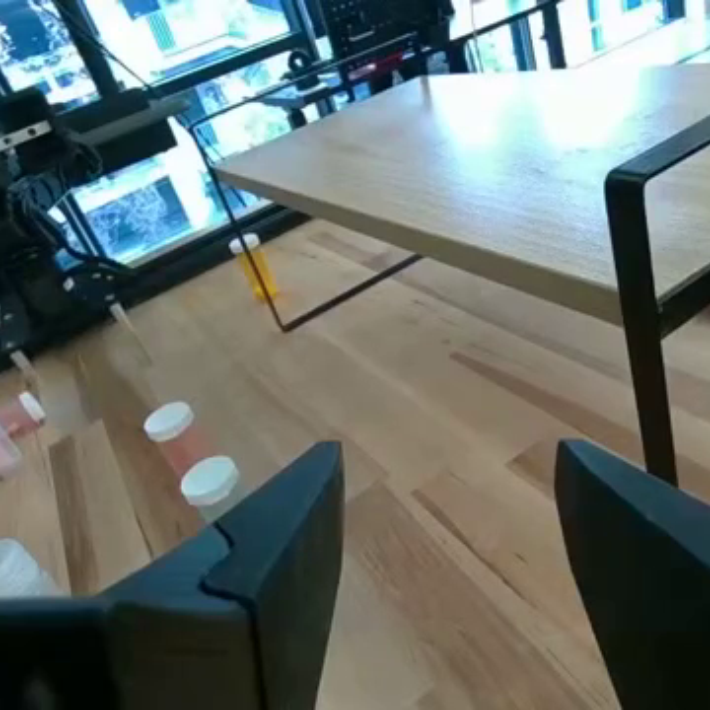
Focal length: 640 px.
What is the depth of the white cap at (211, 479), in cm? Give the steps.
True size ≈ 2.7 cm
Opposite edges: (183, 494), (236, 467)
Apparent size = √((236 − 183)² + (494 − 467)²) = 59 px
Distance = focal length × true size ÷ apparent size = 640 × 2.7 ÷ 59 = 29.3 cm
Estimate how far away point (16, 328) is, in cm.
67.1
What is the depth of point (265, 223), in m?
0.776
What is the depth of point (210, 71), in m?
3.509
